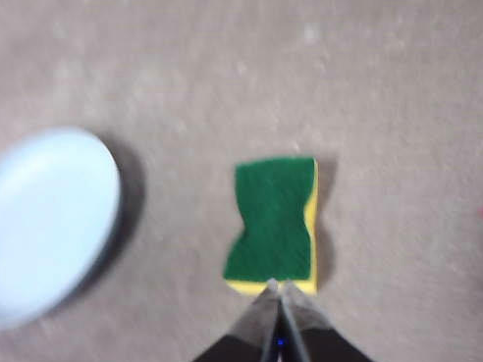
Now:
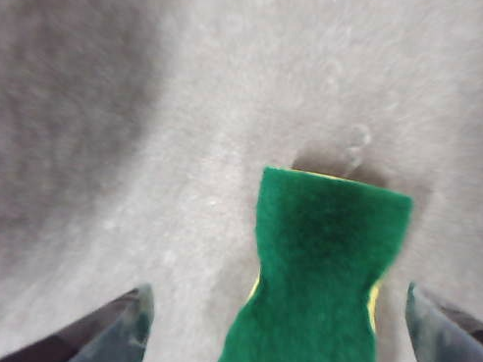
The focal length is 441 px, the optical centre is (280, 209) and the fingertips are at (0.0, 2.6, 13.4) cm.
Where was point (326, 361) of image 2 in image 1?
[281, 249]
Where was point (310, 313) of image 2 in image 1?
[269, 228]
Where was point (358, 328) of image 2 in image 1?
[297, 227]
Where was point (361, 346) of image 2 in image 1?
[300, 236]
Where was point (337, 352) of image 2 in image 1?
[287, 243]
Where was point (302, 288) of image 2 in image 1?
[263, 218]
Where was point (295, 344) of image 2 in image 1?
[263, 246]
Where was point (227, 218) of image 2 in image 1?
[225, 213]
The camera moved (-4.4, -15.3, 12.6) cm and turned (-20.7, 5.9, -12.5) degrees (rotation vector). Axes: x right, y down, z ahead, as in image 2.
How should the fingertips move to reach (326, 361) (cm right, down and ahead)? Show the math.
Same point in image 1: (281, 249)
Lens distortion: small
With the camera's turn undone = (281, 249) rotated by (20.7, -5.9, 12.5) degrees = (243, 82)
Disparity in y = 82 − 361 = -279 px
Pixels from centre = 82 − 209 = -127 px
Depth = (focal length × move down − pixels from centre × move ahead) / disparity = (441 × (-15.3) − (-127) × 12.6) / (-279) = (-6747.3 − (-1600.2)) / (-279) = -5147.1 / (-279) = 18.4 cm
Right of the camera = (x − centre x) × depth / focal length = (326 − 280) × 18.4 / 441 = 1.9 cm
Down from the camera = (y − centre y) × depth / focal length = (361 − 209) × 18.4 / 441 = 6.3 cm
From the fingertips = (right, down, depth) − fingertips = (1.9, 6.3, 18.4) − (0.0, 2.6, 13.4) = (1.9, 3.7, 5.0) cm
Between the fingers? no
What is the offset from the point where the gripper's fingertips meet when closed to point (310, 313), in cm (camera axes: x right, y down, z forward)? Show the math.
Same point in image 1: (269, 228)
Lens distortion: small
With the camera's turn undone = (269, 228) rotated by (20.7, -5.9, 12.5) degrees = (235, 56)
Disparity in y = 56 − 313 = -257 px
Pixels from centre = 56 − 209 = -153 px
Depth = (focal length × move down − pixels from centre × move ahead) / disparity = (441 × (-15.3) − (-153) × 12.6) / (-257) = (-6747.3 − (-1927.8)) / (-257) = -4819.5 / (-257) = 18.8 cm
Right of the camera = (x − centre x) × depth / focal length = (310 − 280) × 18.8 / 441 = 1.3 cm
Down from the camera = (y − centre y) × depth / focal length = (313 − 209) × 18.8 / 441 = 4.4 cm
From the fingertips = (right, down, depth) − fingertips = (1.3, 4.4, 18.8) − (0.0, 2.6, 13.4) = (1.3, 1.8, 5.4) cm
Between the fingers? no
